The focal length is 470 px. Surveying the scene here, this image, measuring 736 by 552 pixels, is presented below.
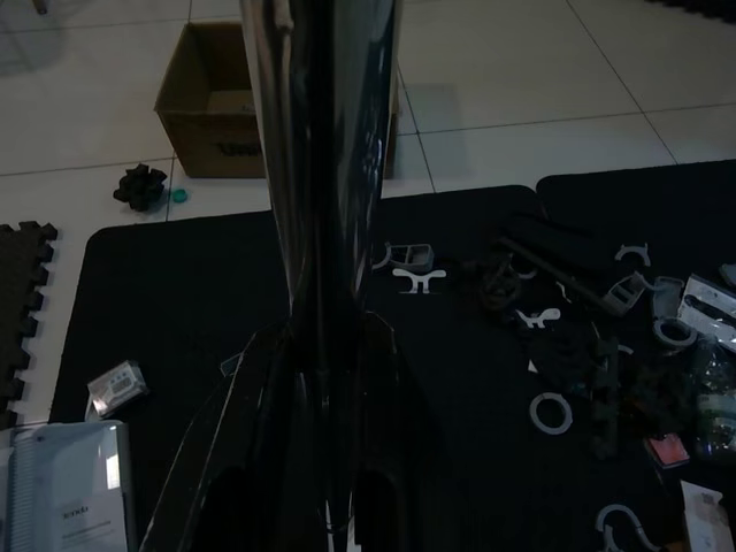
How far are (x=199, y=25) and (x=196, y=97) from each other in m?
0.148

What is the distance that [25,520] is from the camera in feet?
2.060

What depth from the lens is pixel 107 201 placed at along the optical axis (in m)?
0.986

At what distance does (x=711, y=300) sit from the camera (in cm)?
84.6

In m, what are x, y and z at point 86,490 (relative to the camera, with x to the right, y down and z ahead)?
(-0.414, 0.317, 0.682)

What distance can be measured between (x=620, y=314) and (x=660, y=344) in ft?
0.321

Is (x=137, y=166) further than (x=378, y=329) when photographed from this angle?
Yes

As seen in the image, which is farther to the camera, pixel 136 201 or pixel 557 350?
pixel 136 201

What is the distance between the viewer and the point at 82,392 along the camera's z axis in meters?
0.770

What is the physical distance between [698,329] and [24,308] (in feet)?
3.987

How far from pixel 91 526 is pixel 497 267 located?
738mm

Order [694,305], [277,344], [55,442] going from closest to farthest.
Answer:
[277,344]
[55,442]
[694,305]

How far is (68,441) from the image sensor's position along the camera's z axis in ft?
2.304

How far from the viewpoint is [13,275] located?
875 mm

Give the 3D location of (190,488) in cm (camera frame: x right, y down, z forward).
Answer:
(-2.3, 2.8, 6.0)

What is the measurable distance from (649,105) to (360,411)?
1.346m

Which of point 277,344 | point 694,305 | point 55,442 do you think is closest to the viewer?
point 277,344

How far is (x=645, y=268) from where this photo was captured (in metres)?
0.887

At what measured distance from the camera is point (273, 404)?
2.87 inches

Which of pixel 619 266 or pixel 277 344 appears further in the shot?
pixel 619 266

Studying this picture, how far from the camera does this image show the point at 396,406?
6.9cm

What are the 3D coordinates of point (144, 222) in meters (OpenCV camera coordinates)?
(-0.463, -0.107, 0.957)
